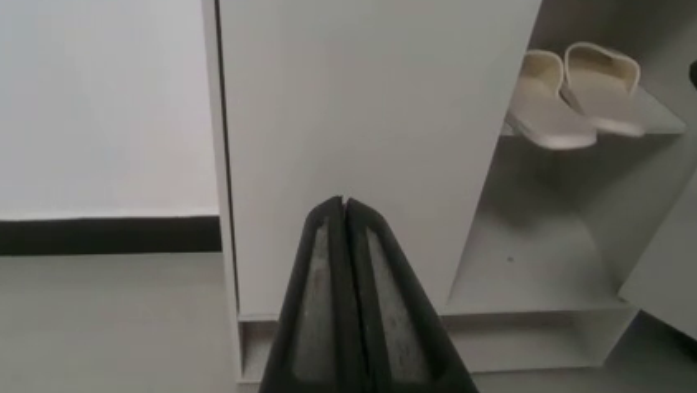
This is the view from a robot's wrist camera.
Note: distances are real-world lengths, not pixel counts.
The spot at <573, 340> and the spot at <387, 63> sit about 61.2 cm from each other.
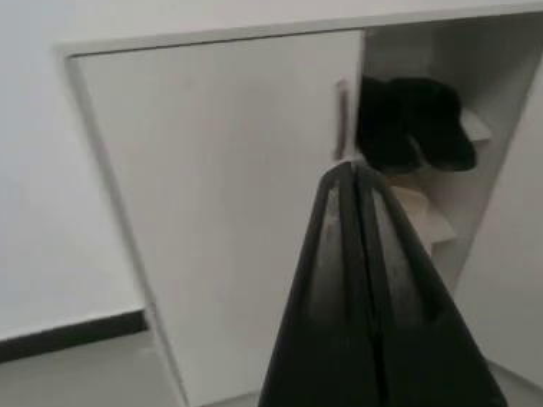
The spot at <179, 284> and the spot at <457, 70> sit about 56.1 cm from each other.
